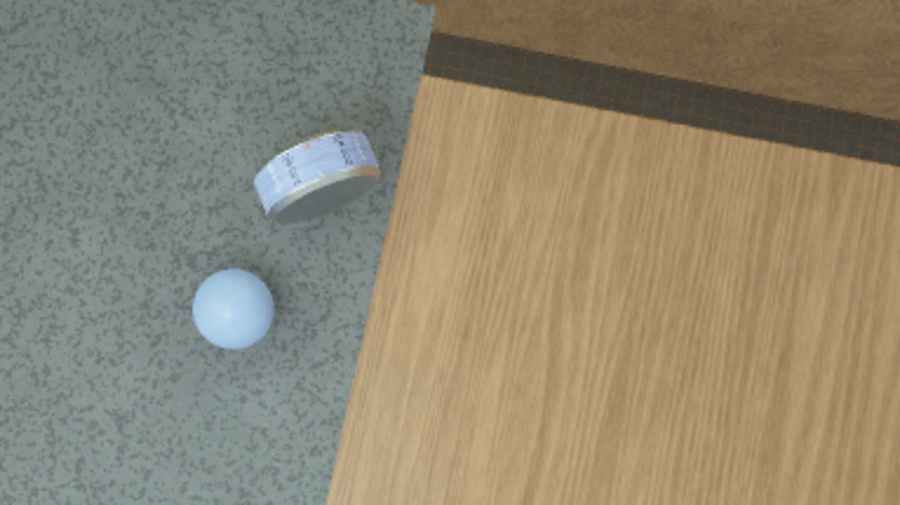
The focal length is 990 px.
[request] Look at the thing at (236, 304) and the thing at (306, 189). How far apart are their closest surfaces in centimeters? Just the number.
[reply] 4.0
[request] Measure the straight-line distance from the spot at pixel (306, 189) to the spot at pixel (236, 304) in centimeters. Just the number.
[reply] 9.2
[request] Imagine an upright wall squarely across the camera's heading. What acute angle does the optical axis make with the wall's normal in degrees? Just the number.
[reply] 79
